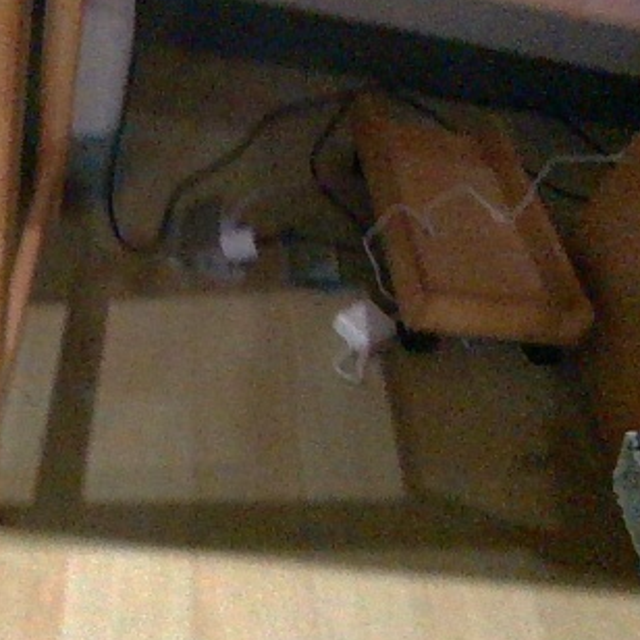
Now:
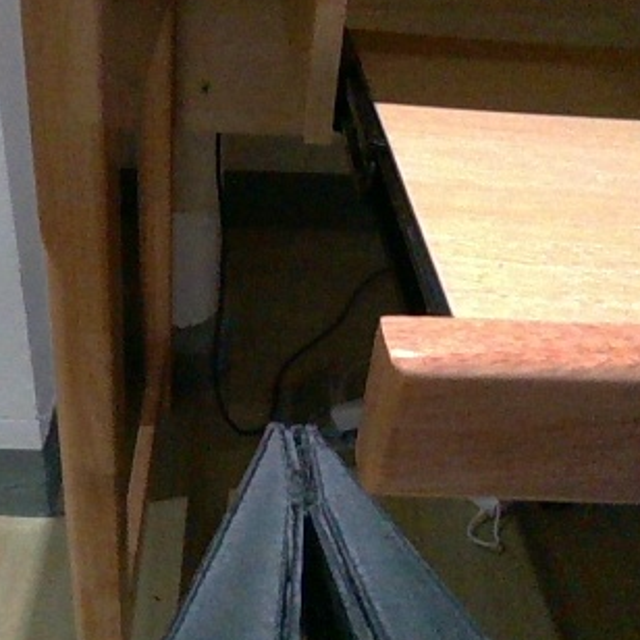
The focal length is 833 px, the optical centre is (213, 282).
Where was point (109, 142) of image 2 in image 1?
out of view
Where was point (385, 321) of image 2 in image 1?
moved
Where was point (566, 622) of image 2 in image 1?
[409, 453]
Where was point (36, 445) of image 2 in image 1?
out of view
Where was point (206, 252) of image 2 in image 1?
[113, 58]
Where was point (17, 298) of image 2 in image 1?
out of view
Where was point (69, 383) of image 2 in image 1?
out of view
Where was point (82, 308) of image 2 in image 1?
out of view
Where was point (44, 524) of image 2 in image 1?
out of view
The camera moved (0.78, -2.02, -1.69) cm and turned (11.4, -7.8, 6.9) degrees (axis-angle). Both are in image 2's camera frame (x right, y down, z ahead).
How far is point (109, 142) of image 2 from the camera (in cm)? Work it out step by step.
In image 1: out of view, so can't triangulate
Depth by eye ≈ 41.3 cm
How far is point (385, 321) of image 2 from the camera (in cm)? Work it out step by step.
In image 1: it moved, so can't triangulate
Depth by eye ≈ 20.1 cm
